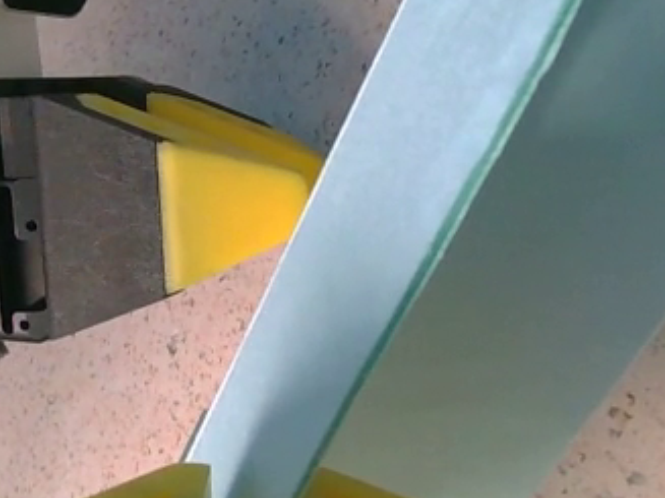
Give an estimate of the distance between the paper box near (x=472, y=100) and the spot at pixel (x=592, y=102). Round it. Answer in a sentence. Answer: It's about 4 cm.
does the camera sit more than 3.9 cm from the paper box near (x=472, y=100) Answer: yes
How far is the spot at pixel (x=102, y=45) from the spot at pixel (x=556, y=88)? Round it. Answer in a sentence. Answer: It comes to 35 cm.
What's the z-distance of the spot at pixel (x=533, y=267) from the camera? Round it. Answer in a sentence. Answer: I'd estimate 12 cm.
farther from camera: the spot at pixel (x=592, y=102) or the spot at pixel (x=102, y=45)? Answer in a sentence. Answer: It would be the spot at pixel (x=102, y=45).
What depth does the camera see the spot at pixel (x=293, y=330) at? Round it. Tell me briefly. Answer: Around 9 cm.
